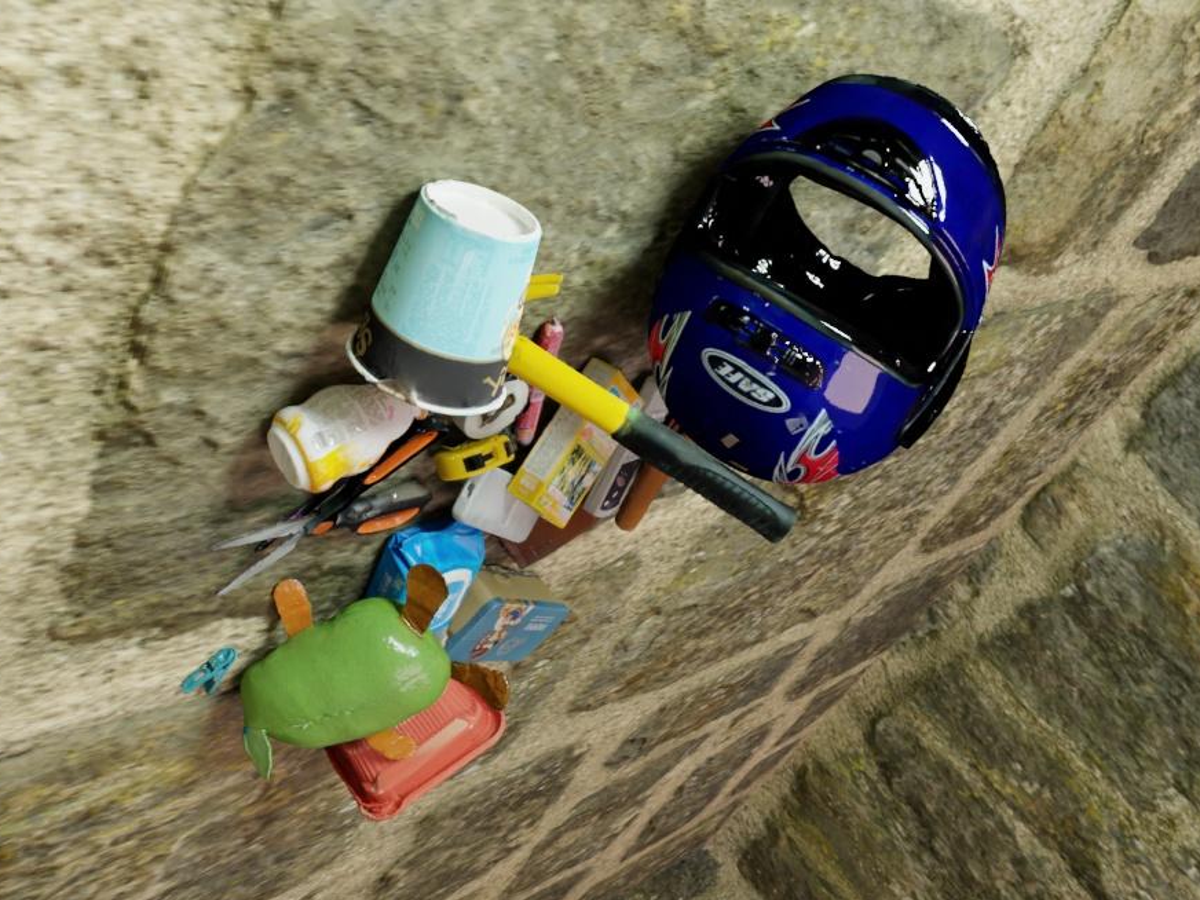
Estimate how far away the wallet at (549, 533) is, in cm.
123.1
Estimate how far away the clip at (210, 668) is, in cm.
106.9
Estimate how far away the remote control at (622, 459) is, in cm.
120.1
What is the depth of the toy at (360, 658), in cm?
109.4
